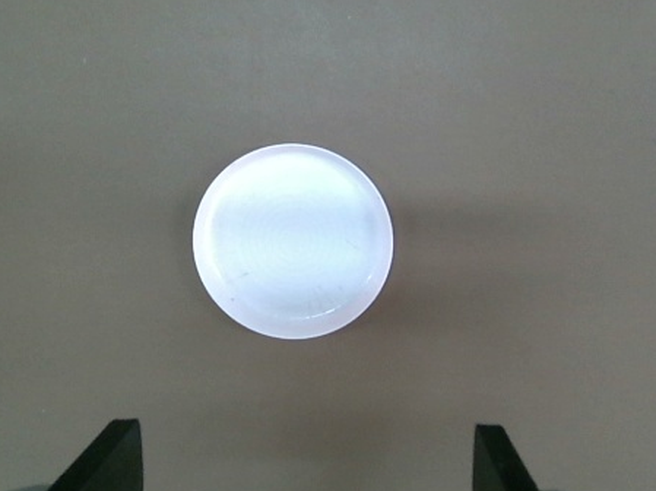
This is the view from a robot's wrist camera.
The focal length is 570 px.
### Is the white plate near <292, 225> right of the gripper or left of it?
left

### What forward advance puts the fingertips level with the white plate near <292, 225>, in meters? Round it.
about 0.38 meters

